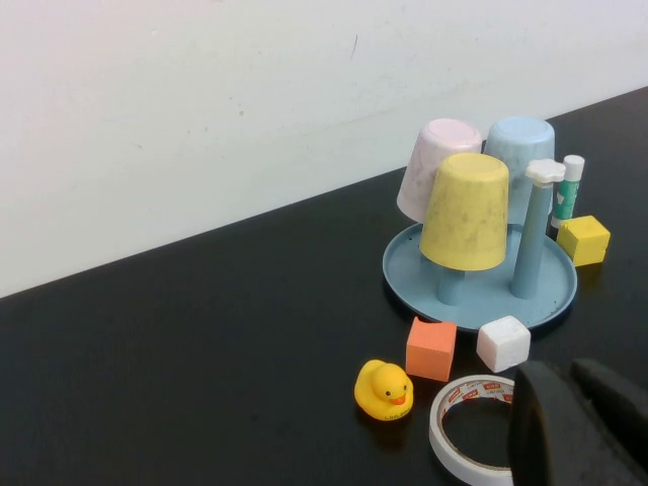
Between the spot at (317, 127) and the spot at (606, 39), the one lying at greater depth is the spot at (606, 39).
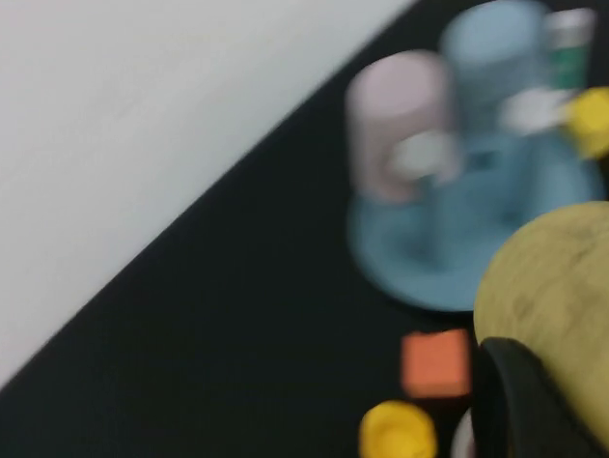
Between the spot at (495, 398) and the spot at (136, 51), the one lying at greater depth is the spot at (136, 51).
